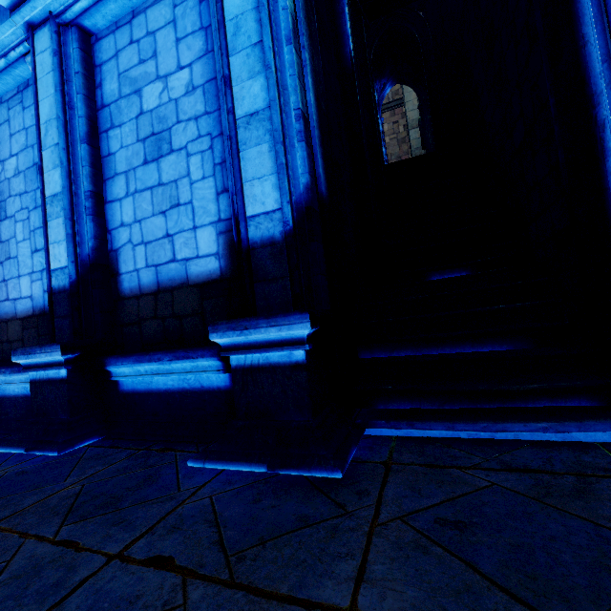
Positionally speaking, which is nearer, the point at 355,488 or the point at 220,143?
the point at 355,488

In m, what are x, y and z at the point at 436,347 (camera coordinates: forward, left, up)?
(3.52, -1.51, -0.48)

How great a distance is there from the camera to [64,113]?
161 inches

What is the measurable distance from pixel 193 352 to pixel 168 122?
2937 millimetres

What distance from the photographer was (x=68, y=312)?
13.0 ft

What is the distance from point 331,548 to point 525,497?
112 cm

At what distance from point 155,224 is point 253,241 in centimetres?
177

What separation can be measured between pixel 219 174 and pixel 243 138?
69 centimetres

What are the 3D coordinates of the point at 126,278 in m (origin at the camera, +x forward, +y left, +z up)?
(4.10, 2.40, 0.36)

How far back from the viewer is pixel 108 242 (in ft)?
13.9

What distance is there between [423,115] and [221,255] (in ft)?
48.3

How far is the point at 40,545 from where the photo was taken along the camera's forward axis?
178 centimetres

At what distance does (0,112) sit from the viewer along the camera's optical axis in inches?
206

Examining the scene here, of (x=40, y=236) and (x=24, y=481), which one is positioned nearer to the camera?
(x=24, y=481)

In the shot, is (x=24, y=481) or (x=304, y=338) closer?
(x=304, y=338)

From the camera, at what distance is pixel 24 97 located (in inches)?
196

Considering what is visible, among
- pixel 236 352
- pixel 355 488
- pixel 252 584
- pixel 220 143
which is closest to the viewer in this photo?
pixel 252 584

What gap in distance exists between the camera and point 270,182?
290 centimetres

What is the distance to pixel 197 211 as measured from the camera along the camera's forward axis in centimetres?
368

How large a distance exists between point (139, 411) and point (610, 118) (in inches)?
208

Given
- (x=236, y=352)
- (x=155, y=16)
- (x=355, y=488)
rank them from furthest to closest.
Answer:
(x=155, y=16) > (x=236, y=352) > (x=355, y=488)

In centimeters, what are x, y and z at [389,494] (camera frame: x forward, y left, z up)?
(189, -52, -117)

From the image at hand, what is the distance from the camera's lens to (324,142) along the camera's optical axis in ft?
11.4
